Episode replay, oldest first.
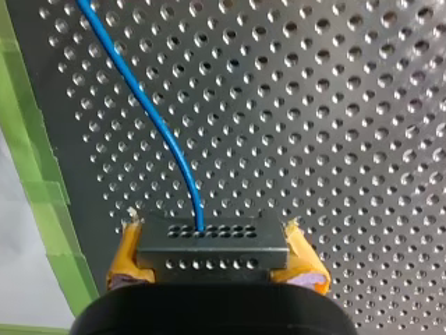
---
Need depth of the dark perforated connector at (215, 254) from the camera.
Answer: Roughly 12.0 cm.
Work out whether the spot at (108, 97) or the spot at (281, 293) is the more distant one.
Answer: The spot at (108, 97).
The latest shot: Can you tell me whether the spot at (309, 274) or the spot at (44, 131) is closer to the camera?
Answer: The spot at (309, 274).
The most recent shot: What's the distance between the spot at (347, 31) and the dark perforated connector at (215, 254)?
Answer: Roughly 20.8 cm.
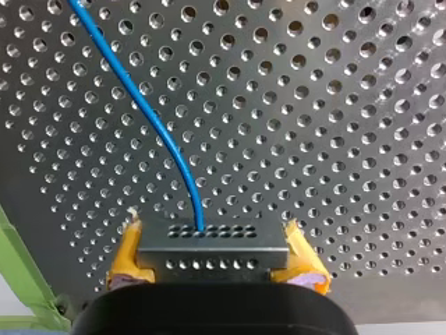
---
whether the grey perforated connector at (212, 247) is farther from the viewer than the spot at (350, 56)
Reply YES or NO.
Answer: NO.
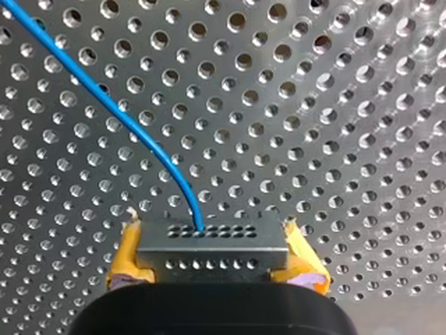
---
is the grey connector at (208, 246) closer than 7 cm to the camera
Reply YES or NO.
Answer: NO.
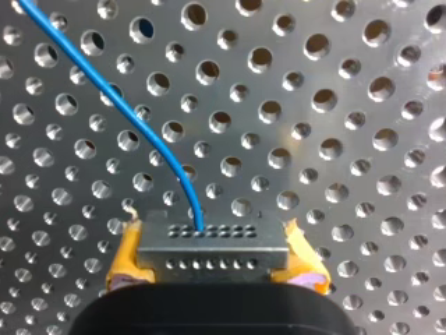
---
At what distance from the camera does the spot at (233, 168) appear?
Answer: Roughly 18.1 cm.
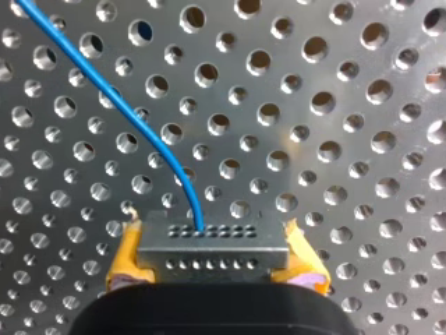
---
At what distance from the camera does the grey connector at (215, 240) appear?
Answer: Roughly 12.5 cm.
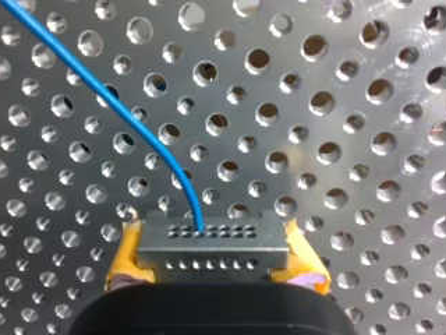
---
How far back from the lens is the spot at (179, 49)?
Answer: Roughly 15.8 cm.
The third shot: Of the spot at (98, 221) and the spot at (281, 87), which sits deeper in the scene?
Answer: The spot at (98, 221).
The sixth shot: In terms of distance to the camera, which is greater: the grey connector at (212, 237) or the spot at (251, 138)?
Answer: The spot at (251, 138).
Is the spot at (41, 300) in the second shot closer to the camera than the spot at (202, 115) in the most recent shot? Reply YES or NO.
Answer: NO.
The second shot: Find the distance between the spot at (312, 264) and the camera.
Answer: Roughly 12.4 cm.
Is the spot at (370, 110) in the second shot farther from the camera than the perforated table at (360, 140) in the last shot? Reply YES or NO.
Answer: YES.
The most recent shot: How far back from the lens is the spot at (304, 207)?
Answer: Roughly 17.6 cm.
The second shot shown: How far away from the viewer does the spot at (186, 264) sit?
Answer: Roughly 12.3 cm.
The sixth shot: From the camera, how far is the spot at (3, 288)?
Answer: Roughly 20.9 cm.
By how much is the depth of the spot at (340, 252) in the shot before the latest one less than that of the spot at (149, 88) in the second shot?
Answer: 9.5 cm.
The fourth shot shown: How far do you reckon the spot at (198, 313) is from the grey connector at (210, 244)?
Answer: Roughly 4.1 cm.
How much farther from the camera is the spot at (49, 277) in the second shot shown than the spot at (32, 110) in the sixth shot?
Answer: 22.9 cm.
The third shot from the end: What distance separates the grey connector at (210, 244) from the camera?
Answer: Roughly 12.3 cm.
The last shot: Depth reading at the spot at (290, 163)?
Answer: Roughly 16.9 cm.
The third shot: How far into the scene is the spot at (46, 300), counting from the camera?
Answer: Roughly 32.5 cm.
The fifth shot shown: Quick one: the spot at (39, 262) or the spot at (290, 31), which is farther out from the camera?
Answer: The spot at (39, 262).
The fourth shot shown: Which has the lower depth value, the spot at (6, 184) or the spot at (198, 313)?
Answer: The spot at (198, 313).
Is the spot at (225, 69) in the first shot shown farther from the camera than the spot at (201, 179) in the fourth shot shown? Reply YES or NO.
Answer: YES.
